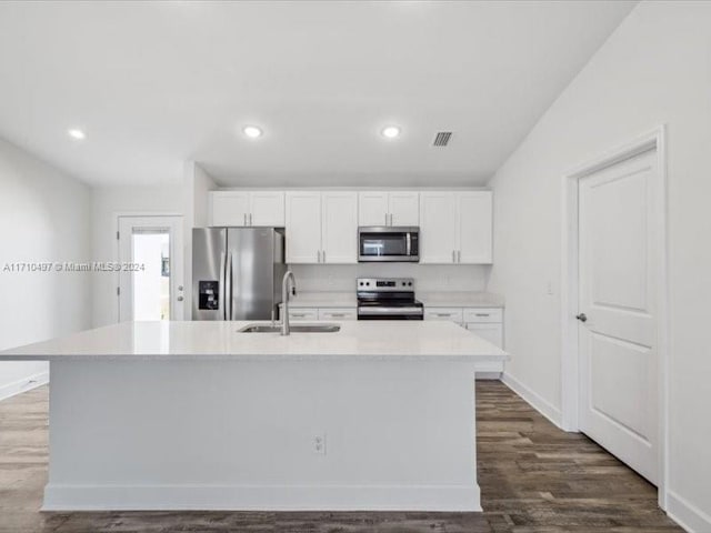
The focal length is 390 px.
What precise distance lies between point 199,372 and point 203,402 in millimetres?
160

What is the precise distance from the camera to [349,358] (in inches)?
71.7

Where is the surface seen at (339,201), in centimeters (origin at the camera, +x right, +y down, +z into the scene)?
(-19, -75, 457)

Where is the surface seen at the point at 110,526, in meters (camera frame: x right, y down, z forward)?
(-1.20, 1.28, 1.93)

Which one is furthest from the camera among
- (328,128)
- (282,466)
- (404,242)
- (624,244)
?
(404,242)

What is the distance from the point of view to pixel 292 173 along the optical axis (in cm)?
455

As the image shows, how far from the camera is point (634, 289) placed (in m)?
2.44

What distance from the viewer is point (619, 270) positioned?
2.58 metres

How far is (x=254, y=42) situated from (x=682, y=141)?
258cm

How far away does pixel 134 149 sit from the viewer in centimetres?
400

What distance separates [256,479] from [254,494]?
0.25ft

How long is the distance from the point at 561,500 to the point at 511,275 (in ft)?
7.68

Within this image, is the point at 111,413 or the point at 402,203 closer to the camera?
the point at 111,413

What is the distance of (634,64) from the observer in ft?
7.66

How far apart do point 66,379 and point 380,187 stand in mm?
3654

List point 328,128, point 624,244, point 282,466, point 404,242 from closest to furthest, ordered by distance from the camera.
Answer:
point 282,466 → point 624,244 → point 328,128 → point 404,242

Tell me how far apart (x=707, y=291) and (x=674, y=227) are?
0.37m

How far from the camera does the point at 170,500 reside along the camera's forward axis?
2064 mm

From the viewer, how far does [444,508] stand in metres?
2.03

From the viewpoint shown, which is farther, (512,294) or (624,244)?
(512,294)

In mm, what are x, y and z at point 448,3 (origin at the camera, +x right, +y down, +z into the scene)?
(566, -1603, 2398)

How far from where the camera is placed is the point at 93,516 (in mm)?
2008

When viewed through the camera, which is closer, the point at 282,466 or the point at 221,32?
the point at 282,466
